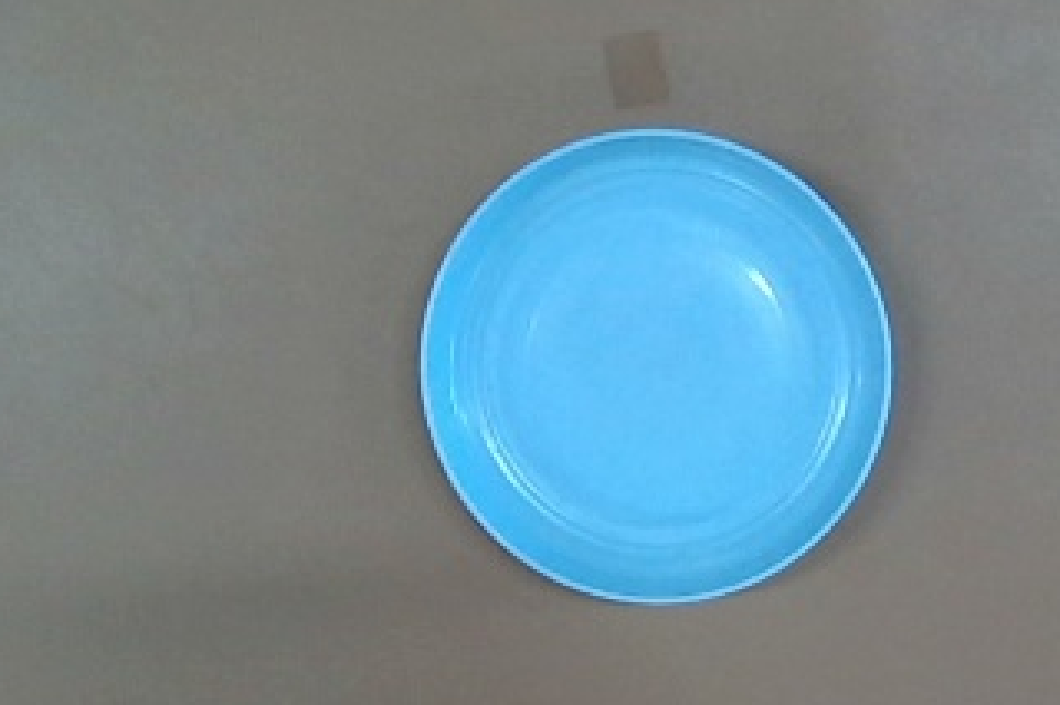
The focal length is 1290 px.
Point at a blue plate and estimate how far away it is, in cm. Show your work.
Position in the image: (657, 365)
Edge pixels: (655, 130), (655, 604)
Span in pixels = 604 - 130 = 474 px
Real span: about 19.9 cm
Distance = focal length * real span / span in pixels = 1290 * 19.9 / 474 = 54.2 cm
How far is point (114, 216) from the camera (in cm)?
55.3
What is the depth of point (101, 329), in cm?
56.1
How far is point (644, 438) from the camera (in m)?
0.560
